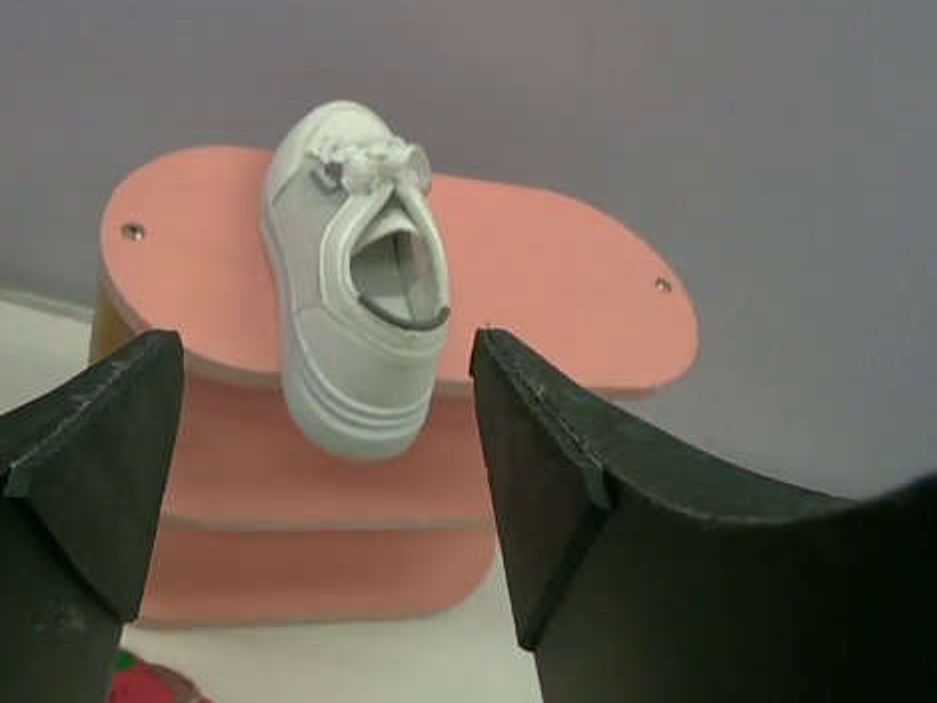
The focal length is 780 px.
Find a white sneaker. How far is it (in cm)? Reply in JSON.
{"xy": [348, 228], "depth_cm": 37.2}
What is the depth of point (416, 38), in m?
0.594
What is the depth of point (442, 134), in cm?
65.0
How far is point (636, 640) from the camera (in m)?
0.068
